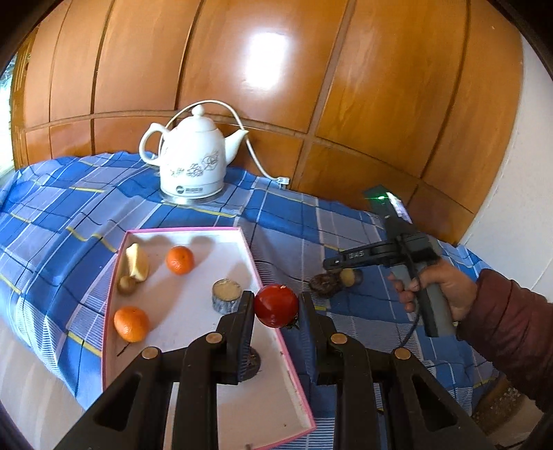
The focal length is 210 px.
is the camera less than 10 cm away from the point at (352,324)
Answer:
no
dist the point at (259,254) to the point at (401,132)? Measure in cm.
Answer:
51.6 cm
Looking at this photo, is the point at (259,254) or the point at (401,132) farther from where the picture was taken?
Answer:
the point at (401,132)
